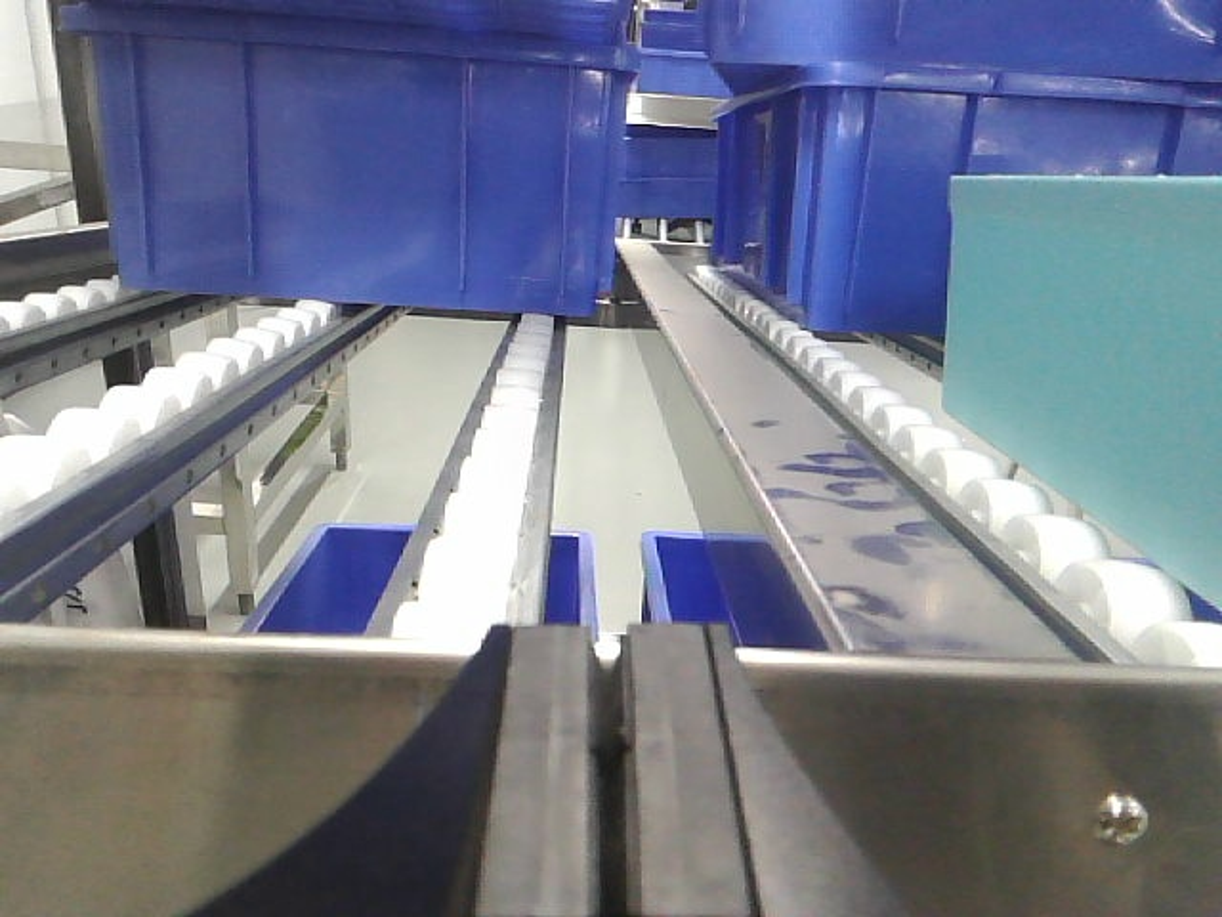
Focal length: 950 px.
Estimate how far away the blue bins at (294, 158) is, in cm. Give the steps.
Real size ≈ 31.8 cm
Opposite edges: (104, 158), (621, 158)
Size in the image = 621 - 104 = 517 px
Distance = focal length × real size / size in the image = 950 × 31.8 / 517 = 58.4 cm
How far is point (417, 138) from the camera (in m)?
0.603
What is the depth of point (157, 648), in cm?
13.9
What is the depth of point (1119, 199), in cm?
28.3
